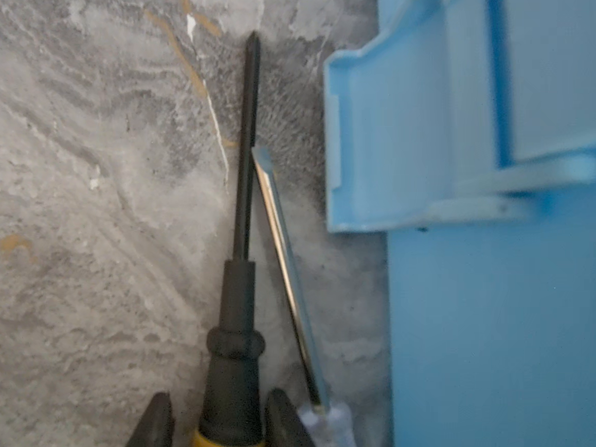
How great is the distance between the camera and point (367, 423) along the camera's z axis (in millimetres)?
113

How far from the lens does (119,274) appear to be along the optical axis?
0.092 m

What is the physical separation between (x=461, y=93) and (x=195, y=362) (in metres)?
0.088

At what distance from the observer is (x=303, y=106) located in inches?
4.41

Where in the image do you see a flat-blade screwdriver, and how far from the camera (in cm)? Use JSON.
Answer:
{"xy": [286, 264], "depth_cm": 10.7}

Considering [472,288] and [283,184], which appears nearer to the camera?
[472,288]

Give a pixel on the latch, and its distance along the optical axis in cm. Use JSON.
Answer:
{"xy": [381, 146], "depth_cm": 9.6}

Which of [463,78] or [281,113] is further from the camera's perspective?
[281,113]

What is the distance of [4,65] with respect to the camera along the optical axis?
0.084 m

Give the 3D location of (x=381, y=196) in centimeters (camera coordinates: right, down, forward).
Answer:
(2.0, -0.6, 9.6)

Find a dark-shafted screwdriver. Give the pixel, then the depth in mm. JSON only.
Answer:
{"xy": [233, 365], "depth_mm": 86}

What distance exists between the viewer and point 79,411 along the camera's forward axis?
0.086m

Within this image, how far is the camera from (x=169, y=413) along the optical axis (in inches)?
3.35

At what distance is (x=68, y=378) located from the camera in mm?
86

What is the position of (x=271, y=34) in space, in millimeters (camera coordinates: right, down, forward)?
(-9, -56, 110)

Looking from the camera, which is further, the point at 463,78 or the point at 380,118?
the point at 380,118

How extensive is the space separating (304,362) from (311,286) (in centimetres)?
2.1

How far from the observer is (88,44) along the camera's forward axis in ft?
0.301

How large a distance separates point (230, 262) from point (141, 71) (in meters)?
0.061

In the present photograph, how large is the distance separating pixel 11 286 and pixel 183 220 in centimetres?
5.1
